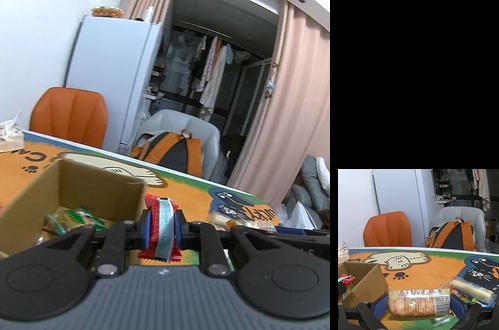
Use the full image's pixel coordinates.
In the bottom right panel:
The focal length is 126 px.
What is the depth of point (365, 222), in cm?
113.3
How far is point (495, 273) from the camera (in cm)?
36.8
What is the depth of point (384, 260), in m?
0.560
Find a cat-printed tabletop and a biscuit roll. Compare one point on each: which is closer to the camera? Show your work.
Cat-printed tabletop: pixel (431, 269), depth: about 44.4 cm
Biscuit roll: pixel (420, 303), depth: about 12.5 cm
Depths: 12.5 < 44.4
Closer: biscuit roll
